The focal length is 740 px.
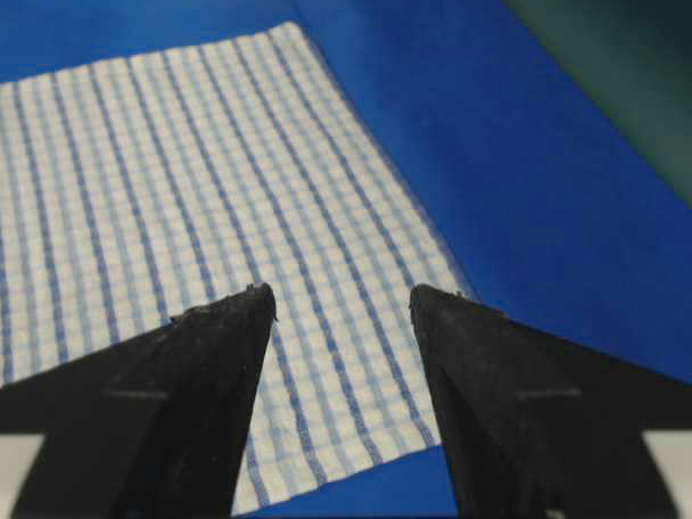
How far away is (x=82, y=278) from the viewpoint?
1.387ft

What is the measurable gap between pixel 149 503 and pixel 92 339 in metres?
0.337

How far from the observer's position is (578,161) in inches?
19.79

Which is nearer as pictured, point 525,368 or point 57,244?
point 525,368

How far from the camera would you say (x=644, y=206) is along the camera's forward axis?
0.474 m

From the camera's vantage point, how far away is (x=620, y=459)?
7.8 centimetres

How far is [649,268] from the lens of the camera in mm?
439

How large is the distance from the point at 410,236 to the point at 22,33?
36.3cm

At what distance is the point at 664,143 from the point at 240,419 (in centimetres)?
45.9

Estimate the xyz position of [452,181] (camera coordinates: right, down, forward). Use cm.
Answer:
(6.9, -5.1, 48.4)

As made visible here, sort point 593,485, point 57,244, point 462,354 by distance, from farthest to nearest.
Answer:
point 57,244, point 462,354, point 593,485

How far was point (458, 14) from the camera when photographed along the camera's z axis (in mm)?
621

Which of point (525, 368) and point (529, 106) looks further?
point (529, 106)

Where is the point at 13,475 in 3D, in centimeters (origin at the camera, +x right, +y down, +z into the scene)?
(-3.5, 2.3, 7.7)

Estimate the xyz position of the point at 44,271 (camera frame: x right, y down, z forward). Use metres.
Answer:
(-0.173, 0.007, 0.425)

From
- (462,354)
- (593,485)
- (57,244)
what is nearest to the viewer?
(593,485)

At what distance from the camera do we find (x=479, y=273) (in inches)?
16.99

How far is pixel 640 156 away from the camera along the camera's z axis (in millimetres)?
510

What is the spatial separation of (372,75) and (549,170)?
15.4 cm

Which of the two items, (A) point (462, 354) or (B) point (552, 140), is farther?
(B) point (552, 140)

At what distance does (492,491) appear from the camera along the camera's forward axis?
4.57 inches

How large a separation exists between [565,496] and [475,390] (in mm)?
33

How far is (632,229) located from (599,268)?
0.043 metres
